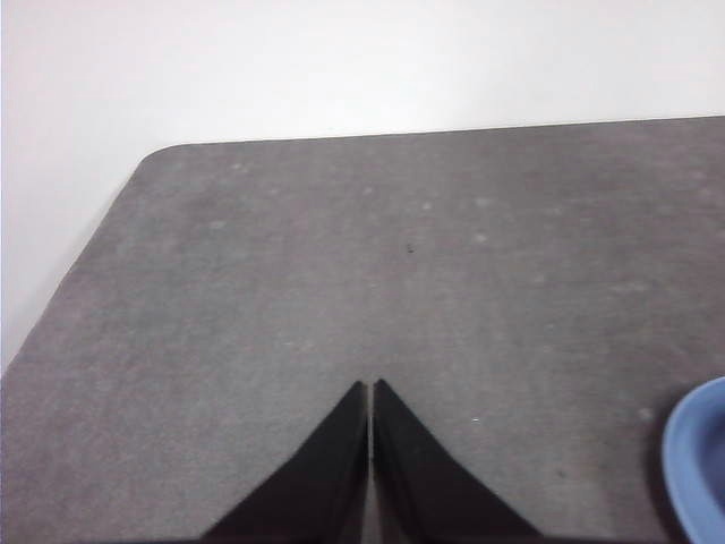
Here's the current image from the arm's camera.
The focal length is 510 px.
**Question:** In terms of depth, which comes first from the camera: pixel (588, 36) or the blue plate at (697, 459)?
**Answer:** The blue plate at (697, 459)

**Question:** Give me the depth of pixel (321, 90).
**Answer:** 27.5 inches

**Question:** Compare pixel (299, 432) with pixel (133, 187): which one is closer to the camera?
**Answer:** Pixel (299, 432)

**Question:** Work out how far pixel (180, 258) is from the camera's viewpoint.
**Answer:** 20.7 inches

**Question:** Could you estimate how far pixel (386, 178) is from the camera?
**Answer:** 25.3 inches

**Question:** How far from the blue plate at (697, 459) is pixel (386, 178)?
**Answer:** 17.2 inches

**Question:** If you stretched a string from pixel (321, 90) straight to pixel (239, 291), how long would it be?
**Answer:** 13.6 inches

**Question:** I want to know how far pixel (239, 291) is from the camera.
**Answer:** 19.0 inches

